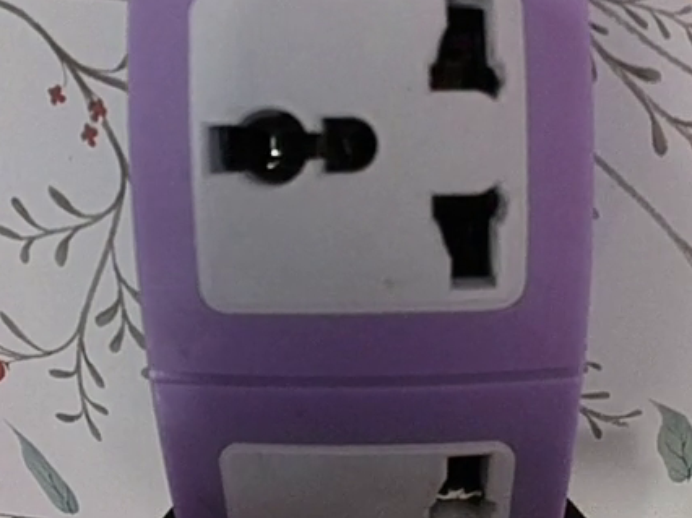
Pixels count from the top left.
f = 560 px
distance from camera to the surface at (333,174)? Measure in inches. Approximately 2.1 inches.
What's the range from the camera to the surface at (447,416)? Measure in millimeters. Approximately 58 millimeters.
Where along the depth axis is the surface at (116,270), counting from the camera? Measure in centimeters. Approximately 10.2 centimeters.
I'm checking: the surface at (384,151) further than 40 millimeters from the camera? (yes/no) Yes.
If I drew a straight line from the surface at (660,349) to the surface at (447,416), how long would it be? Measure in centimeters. Approximately 6.1 centimeters.
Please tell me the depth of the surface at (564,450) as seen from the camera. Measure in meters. Approximately 0.059 meters.
